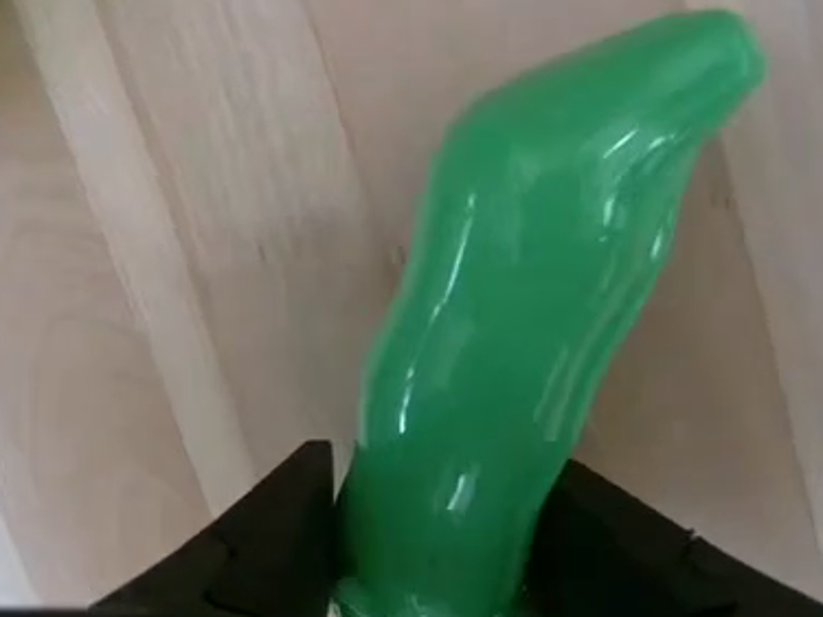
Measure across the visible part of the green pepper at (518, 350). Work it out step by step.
Physical size: about 2.4 cm
Endpoints: (396, 300), (599, 383)
Size in pixels = sqrt((599 - 396)^2 + (383 - 300)^2) = 219 px
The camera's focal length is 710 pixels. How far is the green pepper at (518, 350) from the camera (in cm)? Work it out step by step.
Depth = focal length * physical size / size in pixels = 710 * 2.4 / 219 = 7.8 cm
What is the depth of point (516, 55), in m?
0.095
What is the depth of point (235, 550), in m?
0.069
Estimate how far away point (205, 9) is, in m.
0.105
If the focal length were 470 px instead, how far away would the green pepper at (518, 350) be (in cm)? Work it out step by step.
Depth = focal length * physical size / size in pixels = 470 * 2.4 / 219 = 5.2 cm
